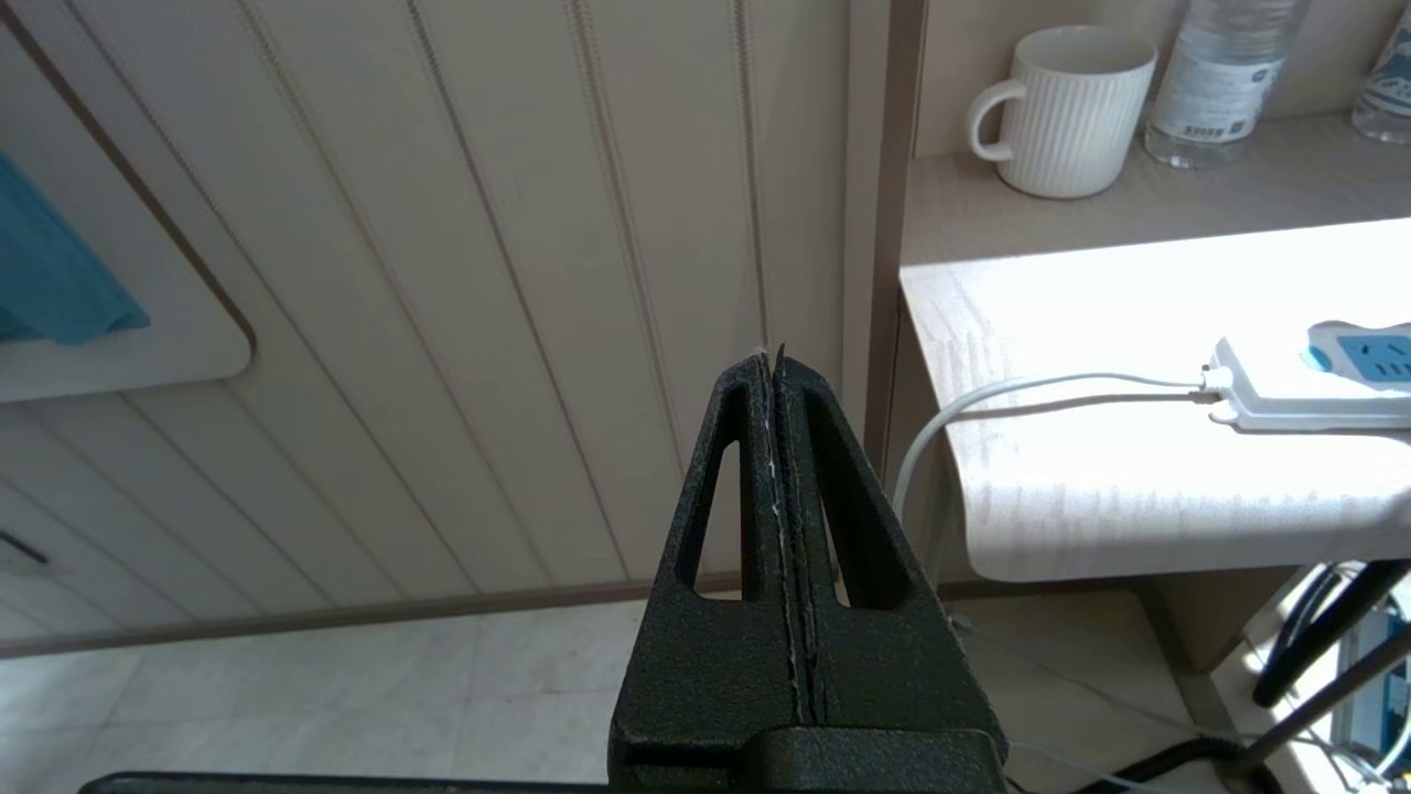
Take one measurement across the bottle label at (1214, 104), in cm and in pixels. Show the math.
Real size ~ 5.1 cm
Endpoints: (1210, 141), (1220, 64)
Apparent size = sqrt((1220 - 1210)**2 + (141 - 64)**2) = 78 px
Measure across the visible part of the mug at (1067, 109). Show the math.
Real size ~ 10.2 cm
Endpoints: (991, 86), (1135, 130)
Apparent size = sqrt((1135 - 991)**2 + (130 - 86)**2) = 151 px
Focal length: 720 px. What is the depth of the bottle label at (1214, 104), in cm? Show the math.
Depth = focal length * real size / apparent size = 720 * 5.1 / 78 = 47.1 cm
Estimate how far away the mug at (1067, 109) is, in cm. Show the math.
Depth = focal length * real size / apparent size = 720 * 10.2 / 151 = 48.6 cm
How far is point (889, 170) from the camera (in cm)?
42.8
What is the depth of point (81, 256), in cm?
64.2
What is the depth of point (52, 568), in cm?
102.4
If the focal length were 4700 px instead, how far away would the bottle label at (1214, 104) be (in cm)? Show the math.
Depth = focal length * real size / apparent size = 4700 * 5.1 / 78 = 307.3 cm
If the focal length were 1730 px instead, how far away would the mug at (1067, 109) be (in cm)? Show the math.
Depth = focal length * real size / apparent size = 1730 * 10.2 / 151 = 116.9 cm
